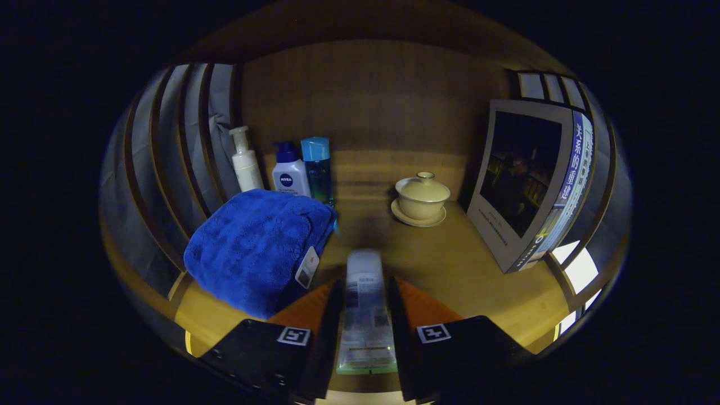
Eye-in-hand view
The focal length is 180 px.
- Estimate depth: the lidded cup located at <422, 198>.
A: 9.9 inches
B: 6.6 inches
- A
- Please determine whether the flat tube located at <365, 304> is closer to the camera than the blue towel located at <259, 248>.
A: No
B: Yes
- B
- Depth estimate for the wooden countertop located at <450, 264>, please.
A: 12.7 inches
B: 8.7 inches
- B
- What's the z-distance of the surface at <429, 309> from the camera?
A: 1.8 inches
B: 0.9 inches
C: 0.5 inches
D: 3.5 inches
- D
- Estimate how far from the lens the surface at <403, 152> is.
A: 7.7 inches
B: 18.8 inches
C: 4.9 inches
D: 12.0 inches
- D
